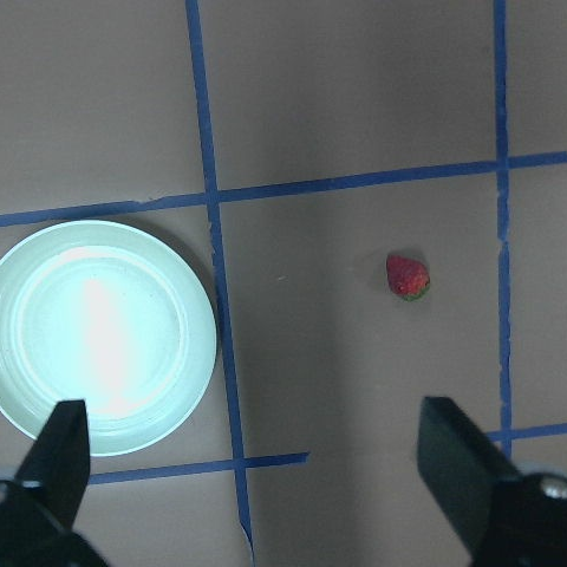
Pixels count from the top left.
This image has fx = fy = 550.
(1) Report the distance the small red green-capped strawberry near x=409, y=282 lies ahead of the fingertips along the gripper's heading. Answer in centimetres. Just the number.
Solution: 28.2
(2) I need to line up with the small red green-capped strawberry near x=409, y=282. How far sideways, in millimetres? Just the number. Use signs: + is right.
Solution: 137
